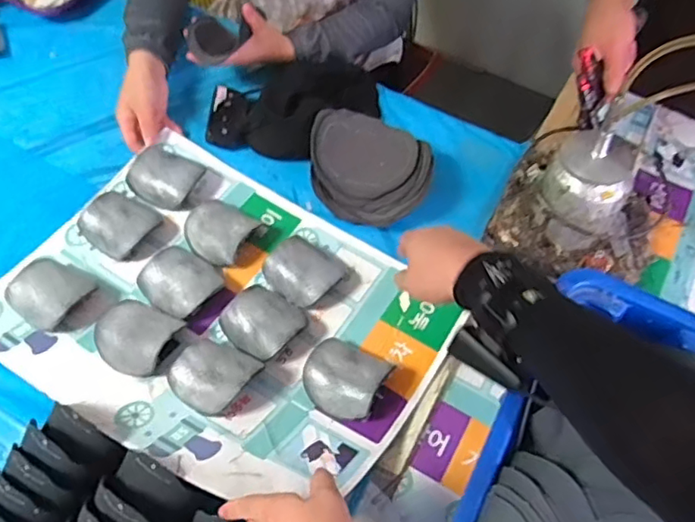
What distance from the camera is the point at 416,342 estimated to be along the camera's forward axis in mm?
725

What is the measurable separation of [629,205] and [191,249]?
610mm

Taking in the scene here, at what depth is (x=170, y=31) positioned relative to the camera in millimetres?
940

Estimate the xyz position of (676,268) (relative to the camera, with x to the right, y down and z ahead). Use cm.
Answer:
(46.1, 1.0, 79.8)

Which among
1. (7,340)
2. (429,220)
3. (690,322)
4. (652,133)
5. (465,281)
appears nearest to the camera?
(465,281)

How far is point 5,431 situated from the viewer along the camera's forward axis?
2.212 ft

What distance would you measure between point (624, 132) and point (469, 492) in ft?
2.27

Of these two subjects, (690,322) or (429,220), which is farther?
(429,220)

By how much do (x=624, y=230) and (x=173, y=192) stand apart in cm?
60.7

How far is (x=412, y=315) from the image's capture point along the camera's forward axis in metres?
0.74

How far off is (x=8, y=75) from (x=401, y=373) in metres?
0.81

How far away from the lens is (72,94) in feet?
3.13

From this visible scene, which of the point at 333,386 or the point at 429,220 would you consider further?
the point at 429,220

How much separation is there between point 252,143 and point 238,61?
147 millimetres

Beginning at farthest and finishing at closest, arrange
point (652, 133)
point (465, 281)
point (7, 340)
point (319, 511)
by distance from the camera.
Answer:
point (652, 133), point (7, 340), point (465, 281), point (319, 511)

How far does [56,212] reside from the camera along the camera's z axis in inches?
33.38

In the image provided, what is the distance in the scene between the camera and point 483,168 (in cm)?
87.6

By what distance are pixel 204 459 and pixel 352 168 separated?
16.32 inches

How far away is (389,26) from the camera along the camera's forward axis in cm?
102.2

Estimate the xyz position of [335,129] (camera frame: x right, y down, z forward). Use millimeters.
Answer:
(-17, -186, 823)

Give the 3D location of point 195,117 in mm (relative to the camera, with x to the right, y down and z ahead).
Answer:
(-243, -229, 940)

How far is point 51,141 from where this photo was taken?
908 millimetres
